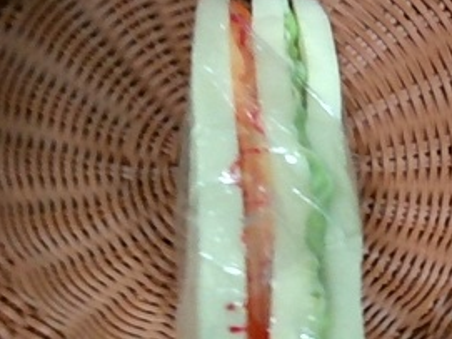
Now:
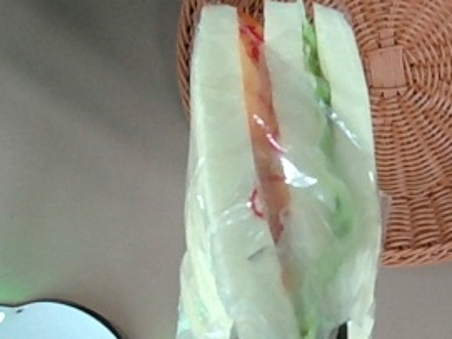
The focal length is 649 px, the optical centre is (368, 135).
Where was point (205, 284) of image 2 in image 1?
moved
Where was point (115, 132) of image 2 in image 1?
out of view
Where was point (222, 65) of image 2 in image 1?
moved
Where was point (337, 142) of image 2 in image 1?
moved
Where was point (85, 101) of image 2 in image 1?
out of view
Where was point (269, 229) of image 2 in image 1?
moved
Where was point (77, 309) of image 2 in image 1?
out of view
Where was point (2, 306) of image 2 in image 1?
out of view
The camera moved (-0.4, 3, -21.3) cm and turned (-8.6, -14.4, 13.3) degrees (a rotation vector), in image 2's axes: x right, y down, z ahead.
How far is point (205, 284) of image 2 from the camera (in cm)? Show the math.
Match in image 1: it moved, so can't triangulate
Depth by eye ≈ 15.1 cm
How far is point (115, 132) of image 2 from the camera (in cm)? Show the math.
Match in image 1: out of view, so can't triangulate
Depth by eye ≈ 55.5 cm
